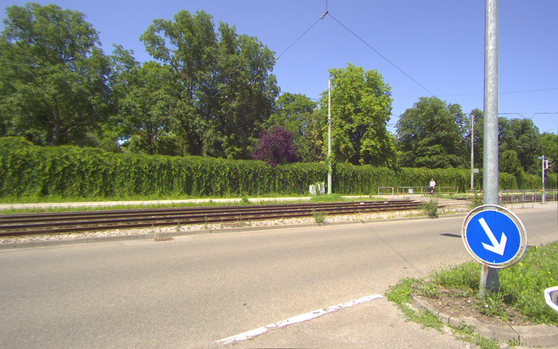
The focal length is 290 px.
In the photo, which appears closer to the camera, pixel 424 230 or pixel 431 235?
pixel 431 235

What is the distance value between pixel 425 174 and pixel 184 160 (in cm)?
2895

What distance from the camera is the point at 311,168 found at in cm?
2596

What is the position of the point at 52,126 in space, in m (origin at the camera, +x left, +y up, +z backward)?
(19.20, 4.00, -24.02)

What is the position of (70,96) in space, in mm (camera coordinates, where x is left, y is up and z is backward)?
(15777, 5762, -21452)

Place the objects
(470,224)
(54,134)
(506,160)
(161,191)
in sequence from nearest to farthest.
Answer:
(470,224), (161,191), (54,134), (506,160)

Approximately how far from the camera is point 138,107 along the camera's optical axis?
23.7m

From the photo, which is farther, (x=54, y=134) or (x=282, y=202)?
(x=54, y=134)

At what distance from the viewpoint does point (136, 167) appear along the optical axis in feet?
61.0

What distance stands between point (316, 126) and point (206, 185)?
2842cm

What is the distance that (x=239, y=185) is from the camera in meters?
22.4

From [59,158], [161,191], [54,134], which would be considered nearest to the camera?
[59,158]

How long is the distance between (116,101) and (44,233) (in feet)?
62.0

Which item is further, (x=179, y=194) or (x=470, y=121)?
(x=470, y=121)

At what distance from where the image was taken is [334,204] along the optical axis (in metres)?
17.4

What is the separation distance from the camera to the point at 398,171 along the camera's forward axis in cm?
3242

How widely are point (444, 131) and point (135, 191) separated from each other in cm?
4042

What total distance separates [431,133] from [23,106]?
47163mm

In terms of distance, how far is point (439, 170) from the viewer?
36871mm

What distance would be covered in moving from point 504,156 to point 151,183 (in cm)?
5420

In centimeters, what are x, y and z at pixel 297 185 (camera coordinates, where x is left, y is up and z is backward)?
(-142, -81, -2537)

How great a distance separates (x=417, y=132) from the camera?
4708cm

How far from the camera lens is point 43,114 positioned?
23.9 meters
